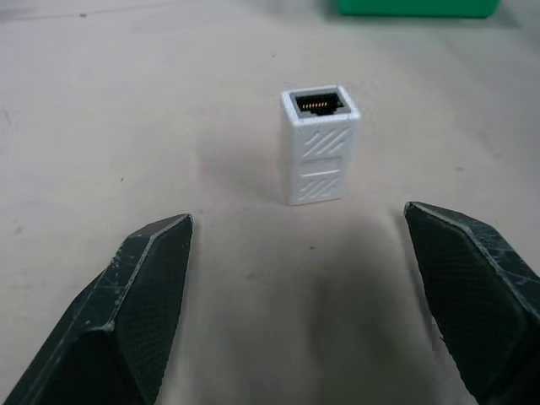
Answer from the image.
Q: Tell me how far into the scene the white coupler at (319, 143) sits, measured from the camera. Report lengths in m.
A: Looks like 0.097m.
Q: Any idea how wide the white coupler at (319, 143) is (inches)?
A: I'd estimate 0.8in.
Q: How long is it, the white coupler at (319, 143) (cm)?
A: My estimate is 3.7cm.
